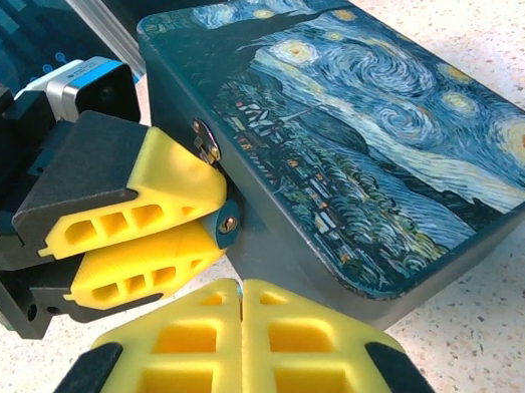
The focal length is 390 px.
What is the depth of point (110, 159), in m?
0.140
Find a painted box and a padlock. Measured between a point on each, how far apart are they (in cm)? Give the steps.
Painted box: pixel (396, 142), depth ≈ 14.7 cm
Padlock: pixel (227, 222), depth ≈ 15.8 cm
Gap across the image ≈ 7.1 cm
Depth gap = 15.8 - 14.7 = 1.1 cm
Straight-line distance = √(gap across the image² + depth gap²) = √(7.1² + 1.1²) = 7.2 cm
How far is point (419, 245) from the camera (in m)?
0.115
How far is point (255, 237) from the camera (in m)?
0.154
